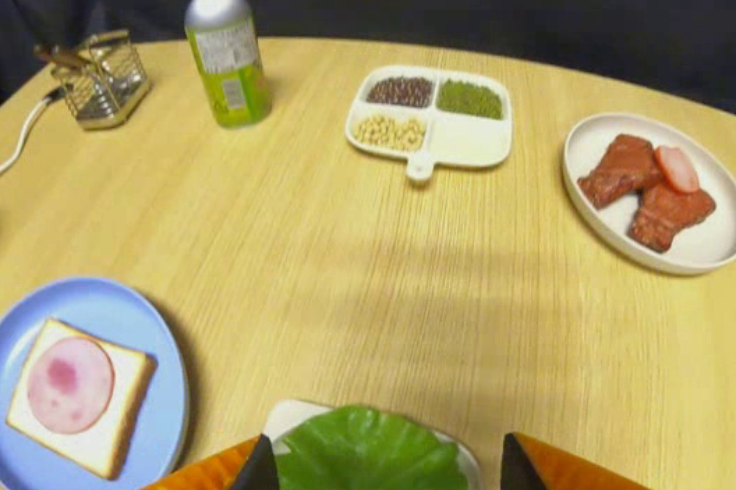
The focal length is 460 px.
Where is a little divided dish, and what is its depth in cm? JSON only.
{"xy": [425, 134], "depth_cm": 39.9}
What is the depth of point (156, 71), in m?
0.52
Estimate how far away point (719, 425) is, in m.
0.25
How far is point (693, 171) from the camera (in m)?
0.34
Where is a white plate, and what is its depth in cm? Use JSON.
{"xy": [717, 238], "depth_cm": 33.2}
